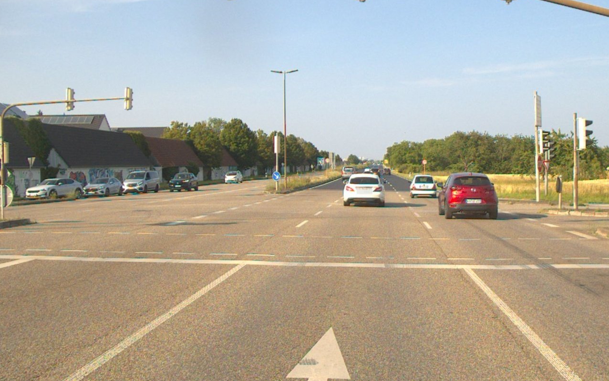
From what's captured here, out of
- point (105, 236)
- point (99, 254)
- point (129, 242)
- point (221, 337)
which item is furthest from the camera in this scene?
point (105, 236)

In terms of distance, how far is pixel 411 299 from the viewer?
9.90m

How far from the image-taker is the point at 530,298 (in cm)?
986

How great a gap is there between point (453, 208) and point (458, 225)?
2.84 ft

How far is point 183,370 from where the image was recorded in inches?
248

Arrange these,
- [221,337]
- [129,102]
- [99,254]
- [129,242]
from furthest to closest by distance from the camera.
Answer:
[129,102]
[129,242]
[99,254]
[221,337]

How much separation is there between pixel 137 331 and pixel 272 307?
6.40 ft

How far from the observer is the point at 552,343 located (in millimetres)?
7150

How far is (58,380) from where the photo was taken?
5.93m

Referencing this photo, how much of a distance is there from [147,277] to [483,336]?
5872 millimetres

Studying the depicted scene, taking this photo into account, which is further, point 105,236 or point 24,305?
point 105,236

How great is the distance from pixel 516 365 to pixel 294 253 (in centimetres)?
916

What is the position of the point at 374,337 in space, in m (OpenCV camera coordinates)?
(0.69, 1.38, 7.59)

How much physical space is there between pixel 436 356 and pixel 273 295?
12.3 ft

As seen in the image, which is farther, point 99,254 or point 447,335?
point 99,254

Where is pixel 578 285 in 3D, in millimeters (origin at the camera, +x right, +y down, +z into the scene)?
(3905, 1300, 10782)

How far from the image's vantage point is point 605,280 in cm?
1143

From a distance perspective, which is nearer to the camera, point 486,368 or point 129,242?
point 486,368

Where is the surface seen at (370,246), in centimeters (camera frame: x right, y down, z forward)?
(145, 117, 1690)

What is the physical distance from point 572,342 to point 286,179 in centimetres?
5056

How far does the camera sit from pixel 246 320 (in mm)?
8485

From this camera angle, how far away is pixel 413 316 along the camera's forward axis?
340 inches

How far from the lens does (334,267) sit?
43.0 feet
